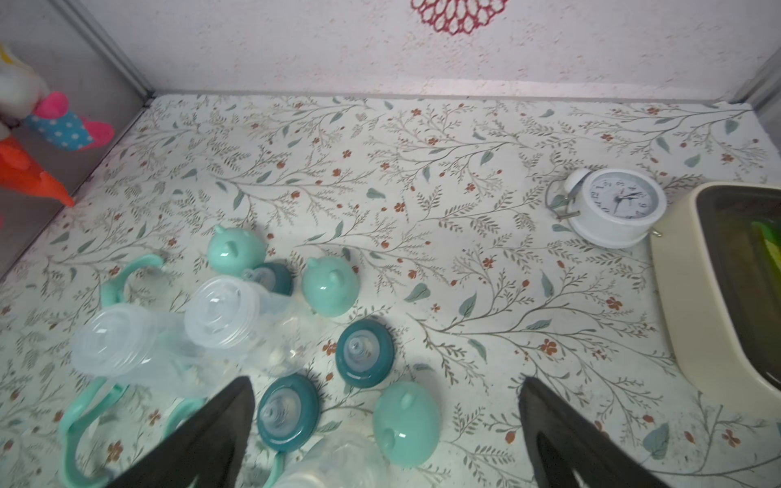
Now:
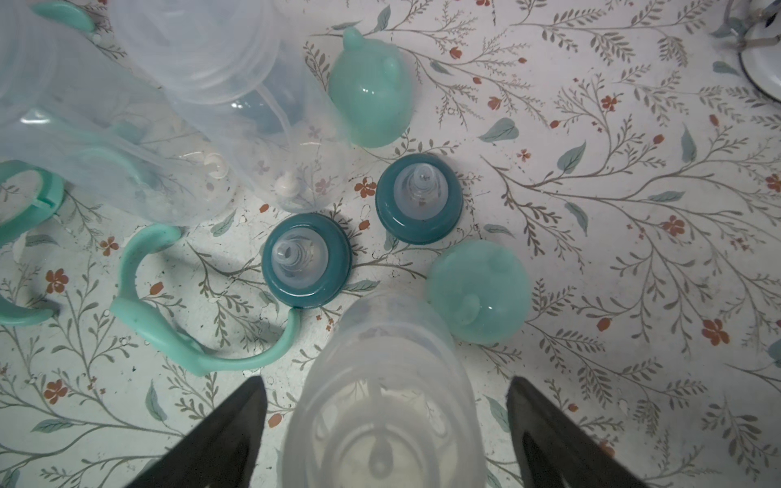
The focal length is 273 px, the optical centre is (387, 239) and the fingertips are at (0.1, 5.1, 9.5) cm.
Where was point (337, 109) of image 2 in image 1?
[307, 300]
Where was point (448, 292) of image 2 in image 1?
[380, 428]
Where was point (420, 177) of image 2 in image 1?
[353, 346]
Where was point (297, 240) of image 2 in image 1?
[278, 400]
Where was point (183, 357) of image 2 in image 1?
out of view
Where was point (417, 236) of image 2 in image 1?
[363, 383]
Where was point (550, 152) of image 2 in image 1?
[453, 303]
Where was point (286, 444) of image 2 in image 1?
out of view
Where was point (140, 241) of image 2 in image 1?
[177, 413]
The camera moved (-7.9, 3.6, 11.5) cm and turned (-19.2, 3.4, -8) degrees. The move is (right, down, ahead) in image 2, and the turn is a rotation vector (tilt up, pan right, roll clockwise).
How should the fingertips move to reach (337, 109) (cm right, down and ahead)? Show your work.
In image 1: (307, 300)
Lens distortion: small, but non-square pixels can throw off triangulation
Depth ≈ 20.4 cm
Right of the camera ≈ -3.7 cm
Down from the camera ≈ -9.1 cm
Offset = (right, down, depth) - fingertips = (-3.7, -9.1, 20.4) - (0.1, 5.1, 9.5) = (-3.8, -14.2, 10.9) cm
Would the fingertips close on that exact spot? no
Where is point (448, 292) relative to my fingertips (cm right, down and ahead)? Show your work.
In image 1: (380, 428)
Lens distortion: small
With the camera's turn undone = (380, 428) rotated by (19.2, -3.4, 8) degrees = (349, 312)
Disparity in x = 349 - 448 = -99 px
Pixels from centre = 349 - 387 = -38 px
Depth = (focal length * move right - pixels from centre * move ahead) / disparity = (273 * (-7.9) - (-38) * 11.5) / (-99) = (-2156.7 - (-437)) / (-99) = -1719.7 / (-99) = 17.4 cm
Right of the camera ≈ 3.9 cm
Down from the camera ≈ 3.2 cm
Offset = (right, down, depth) - fingertips = (3.9, 3.2, 17.4) - (0.1, 5.1, 9.5) = (3.8, -1.9, 7.9) cm
Would the fingertips close on that exact spot? no
